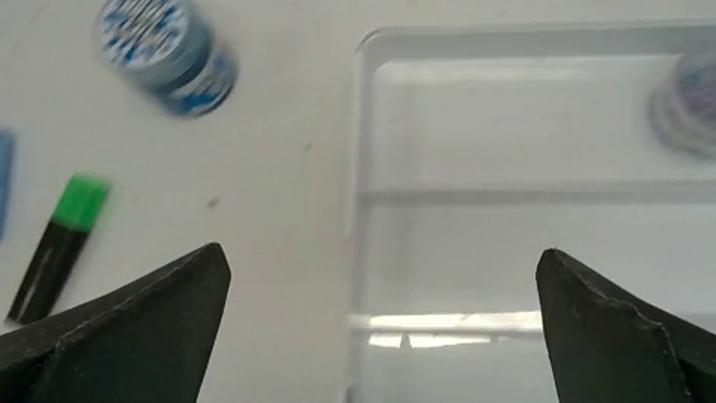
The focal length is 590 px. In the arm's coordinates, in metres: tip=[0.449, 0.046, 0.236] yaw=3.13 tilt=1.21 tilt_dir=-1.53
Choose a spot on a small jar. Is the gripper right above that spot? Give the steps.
Small jar: pixel (713, 103)
Where the gripper would land: (439, 338)
Error right in the image ≈ 0.160 m
Error up in the image ≈ 0.126 m
Image right, in the arm's axes = (cos(yaw), sin(yaw)) = (cos(3.13), sin(3.13)) = (-1.000, 0.012)
Image up, in the arm's axes = (-sin(yaw), cos(yaw)) = (-0.012, -1.000)
Move = error right · image right + error up · image up = 0.160 · (-1.000, 0.012) + 0.126 · (-0.012, -1.000) = (-0.162, -0.124) m
Target = tip + move = (0.449, 0.046) + (-0.162, -0.124) = (0.287, -0.078) m
Distance to move = √((-0.162)² + (-0.124)²) = 0.204 m
Lined up (within 0.02 m)? 0.204 ≥ 0.02, so no
